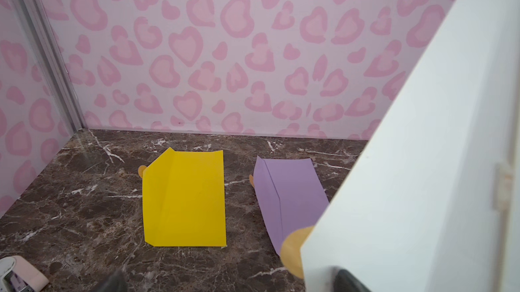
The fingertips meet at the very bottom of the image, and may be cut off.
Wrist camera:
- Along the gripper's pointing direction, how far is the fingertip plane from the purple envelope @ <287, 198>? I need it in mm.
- around 280 millimeters
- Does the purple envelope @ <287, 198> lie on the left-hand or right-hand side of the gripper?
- right
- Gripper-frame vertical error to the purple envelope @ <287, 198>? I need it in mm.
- 172 millimeters down
